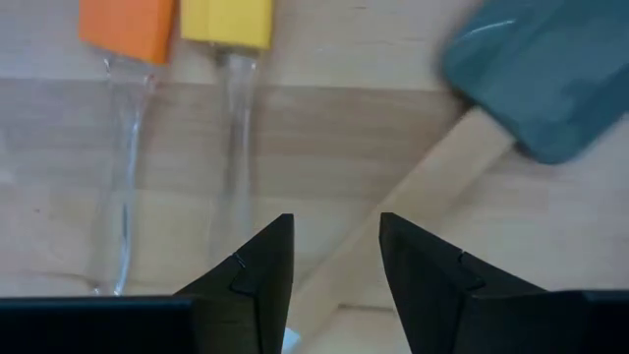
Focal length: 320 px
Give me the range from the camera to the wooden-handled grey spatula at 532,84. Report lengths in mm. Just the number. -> 105
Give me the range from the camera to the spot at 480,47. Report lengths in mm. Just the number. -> 103
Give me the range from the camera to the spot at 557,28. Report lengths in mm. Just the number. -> 99
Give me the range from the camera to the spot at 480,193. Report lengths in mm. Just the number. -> 123
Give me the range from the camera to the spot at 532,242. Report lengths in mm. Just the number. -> 127
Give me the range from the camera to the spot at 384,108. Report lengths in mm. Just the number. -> 116
